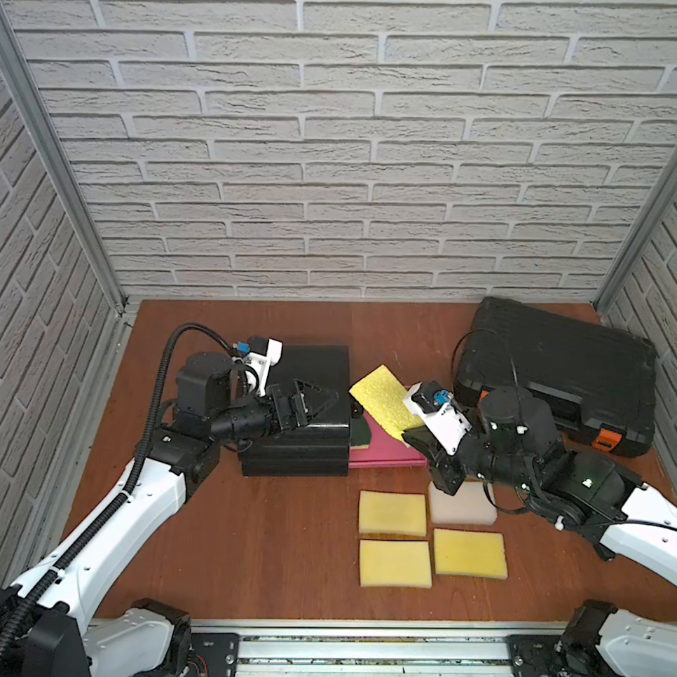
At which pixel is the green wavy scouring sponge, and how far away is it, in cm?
(359, 439), 96.1 cm
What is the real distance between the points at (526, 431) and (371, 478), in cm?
47.3
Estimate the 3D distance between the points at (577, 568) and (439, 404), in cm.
47.8
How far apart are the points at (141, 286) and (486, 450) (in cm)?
96.0
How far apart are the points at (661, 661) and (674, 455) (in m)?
0.569
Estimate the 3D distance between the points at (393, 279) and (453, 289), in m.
0.155
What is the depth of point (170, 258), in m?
1.182
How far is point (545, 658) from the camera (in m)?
0.756
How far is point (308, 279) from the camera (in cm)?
123.4
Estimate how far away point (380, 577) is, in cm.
81.9
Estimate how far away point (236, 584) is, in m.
0.829
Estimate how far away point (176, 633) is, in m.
0.658
